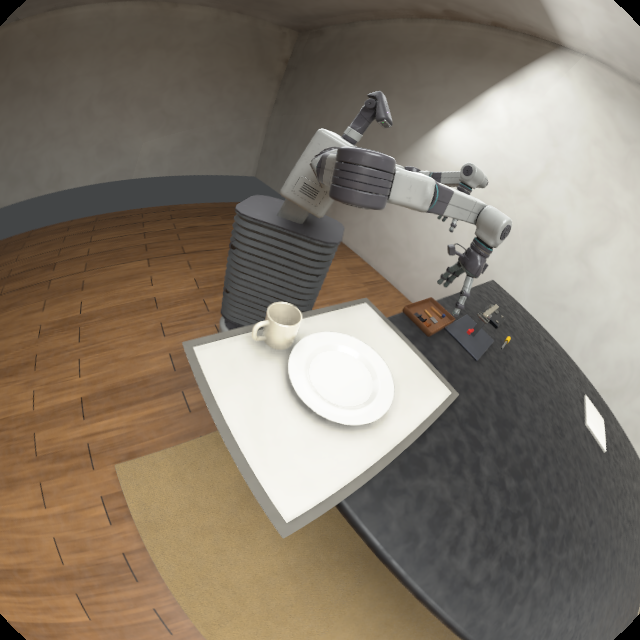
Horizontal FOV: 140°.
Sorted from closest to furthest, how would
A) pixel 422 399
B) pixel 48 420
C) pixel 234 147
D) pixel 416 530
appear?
pixel 416 530 < pixel 422 399 < pixel 48 420 < pixel 234 147

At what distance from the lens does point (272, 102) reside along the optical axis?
3476 mm

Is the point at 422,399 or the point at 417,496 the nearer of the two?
the point at 417,496

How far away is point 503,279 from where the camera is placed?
176.4 centimetres

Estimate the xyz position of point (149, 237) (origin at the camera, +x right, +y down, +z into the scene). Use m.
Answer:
(-1.612, -0.780, 2.029)

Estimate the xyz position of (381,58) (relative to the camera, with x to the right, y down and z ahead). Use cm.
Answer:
(70.3, -299.1, 186.3)

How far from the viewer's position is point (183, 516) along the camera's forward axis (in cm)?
73.7

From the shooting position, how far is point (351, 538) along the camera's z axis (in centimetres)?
86.2

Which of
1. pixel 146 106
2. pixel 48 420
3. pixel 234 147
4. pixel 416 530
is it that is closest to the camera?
pixel 416 530

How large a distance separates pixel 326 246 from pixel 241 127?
4270 mm

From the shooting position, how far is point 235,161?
400.4cm

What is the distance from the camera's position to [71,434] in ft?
2.452

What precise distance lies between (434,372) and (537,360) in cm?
88.0

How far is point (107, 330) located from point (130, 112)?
365.3cm

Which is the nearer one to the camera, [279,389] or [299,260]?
[279,389]

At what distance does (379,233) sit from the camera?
2.664 meters

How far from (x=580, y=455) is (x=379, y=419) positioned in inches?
41.40

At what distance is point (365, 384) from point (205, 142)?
469.0 cm

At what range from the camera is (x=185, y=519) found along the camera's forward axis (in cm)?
73.0

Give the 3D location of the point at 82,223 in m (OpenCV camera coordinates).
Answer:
(-2.584, -1.050, 1.876)

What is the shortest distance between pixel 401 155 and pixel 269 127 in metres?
2.964

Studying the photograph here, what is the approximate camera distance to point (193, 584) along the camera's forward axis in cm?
53.3

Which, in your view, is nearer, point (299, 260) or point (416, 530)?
point (416, 530)
